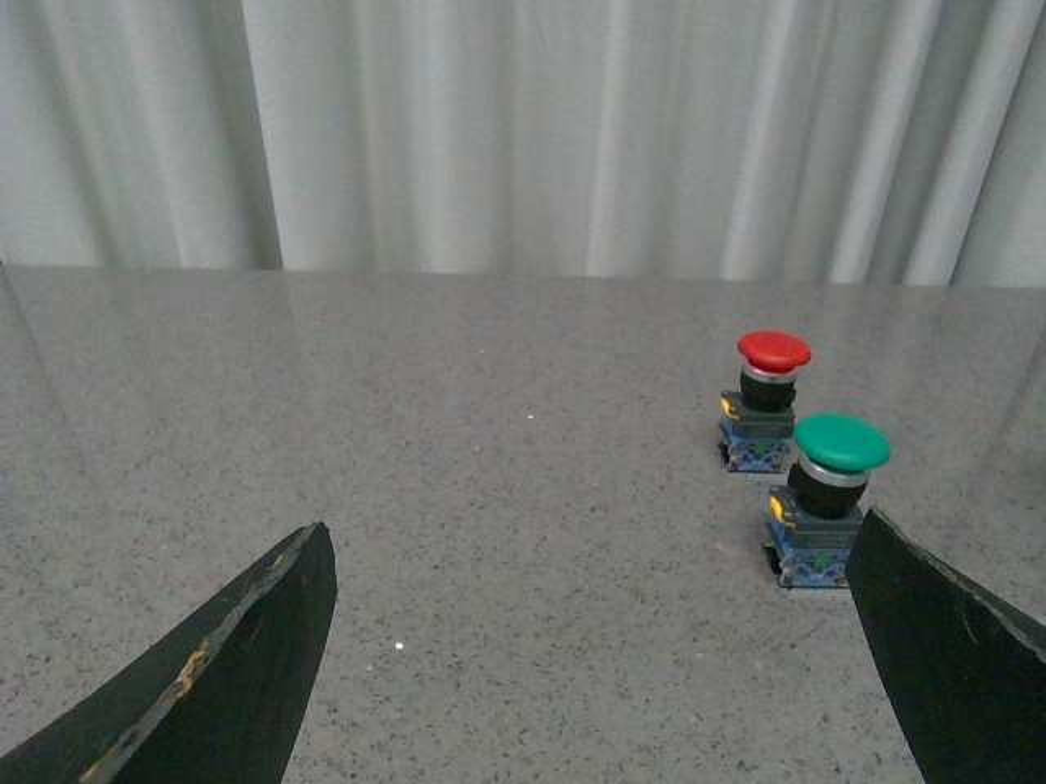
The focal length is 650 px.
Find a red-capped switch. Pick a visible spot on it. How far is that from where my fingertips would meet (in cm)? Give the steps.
Where the fingertips would meet: at (588, 519), depth: about 10.2 cm
Red-capped switch: at (773, 350), depth: about 35.1 cm
Forward = object depth - fingertip depth = 35.1 - 10.2 = 24.9 cm
Right of the fingertips: about 12.5 cm
Down from the fingertips: about -4.6 cm
Distance = sqrt(forward^2 + right^2 + down^2) = sqrt(24.9^2 + 12.5^2 + (-4.6)^2) = 28.2 cm
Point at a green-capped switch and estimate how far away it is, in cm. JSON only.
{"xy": [840, 441], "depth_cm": 26.8}
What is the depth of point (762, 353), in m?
0.349
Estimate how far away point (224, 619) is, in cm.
7.4
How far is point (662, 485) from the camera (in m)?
0.368
